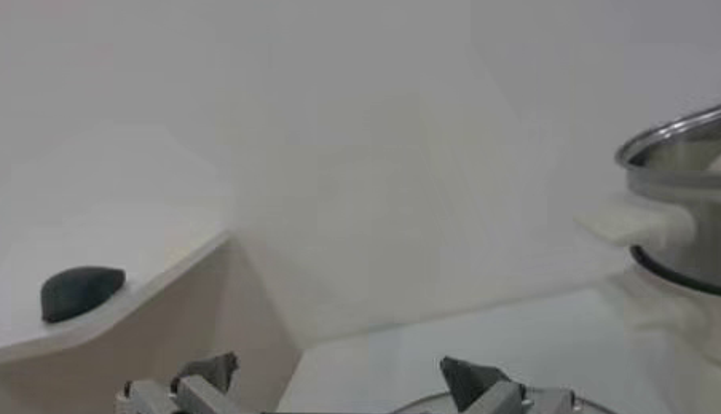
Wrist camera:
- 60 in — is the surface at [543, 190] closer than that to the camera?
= yes
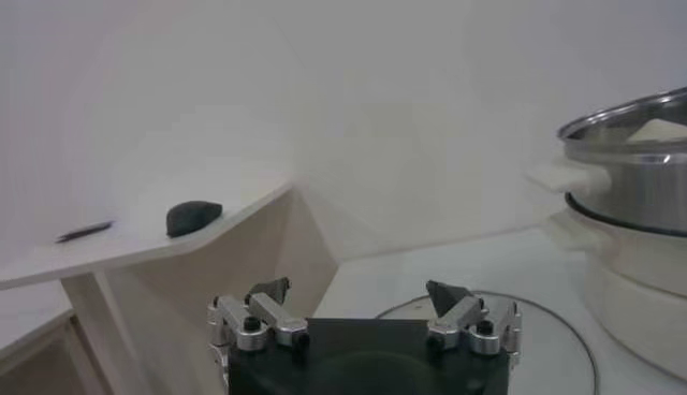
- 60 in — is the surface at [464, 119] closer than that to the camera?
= yes
